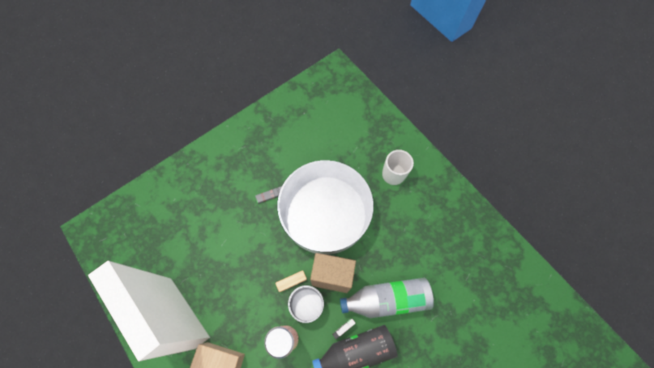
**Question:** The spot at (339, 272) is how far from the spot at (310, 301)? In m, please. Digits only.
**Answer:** 0.148

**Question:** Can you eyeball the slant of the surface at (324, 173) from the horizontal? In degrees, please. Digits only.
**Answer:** 82

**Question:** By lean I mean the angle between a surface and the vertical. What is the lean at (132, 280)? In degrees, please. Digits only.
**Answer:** 0

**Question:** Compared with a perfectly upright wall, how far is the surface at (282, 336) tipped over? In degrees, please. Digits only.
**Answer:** 90

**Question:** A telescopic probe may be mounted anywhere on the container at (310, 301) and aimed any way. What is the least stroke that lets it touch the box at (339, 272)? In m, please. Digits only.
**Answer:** 0.007

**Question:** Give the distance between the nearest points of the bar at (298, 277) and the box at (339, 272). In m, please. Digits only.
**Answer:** 0.015

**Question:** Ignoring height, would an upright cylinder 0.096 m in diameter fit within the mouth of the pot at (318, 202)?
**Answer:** Yep.

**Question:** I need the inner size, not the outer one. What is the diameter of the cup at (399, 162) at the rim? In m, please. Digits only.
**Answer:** 0.056

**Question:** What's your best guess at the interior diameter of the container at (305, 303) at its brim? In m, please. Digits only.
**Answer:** 0.068

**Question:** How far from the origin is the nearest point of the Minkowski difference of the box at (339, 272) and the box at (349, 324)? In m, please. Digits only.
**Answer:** 0.054

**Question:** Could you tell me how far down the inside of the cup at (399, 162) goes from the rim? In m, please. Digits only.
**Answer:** 0.067

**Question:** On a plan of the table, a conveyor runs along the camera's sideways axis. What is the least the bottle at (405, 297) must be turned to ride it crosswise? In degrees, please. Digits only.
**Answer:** 79

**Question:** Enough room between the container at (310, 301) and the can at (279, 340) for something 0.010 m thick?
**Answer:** Yep.

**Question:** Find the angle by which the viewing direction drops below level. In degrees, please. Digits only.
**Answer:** 69

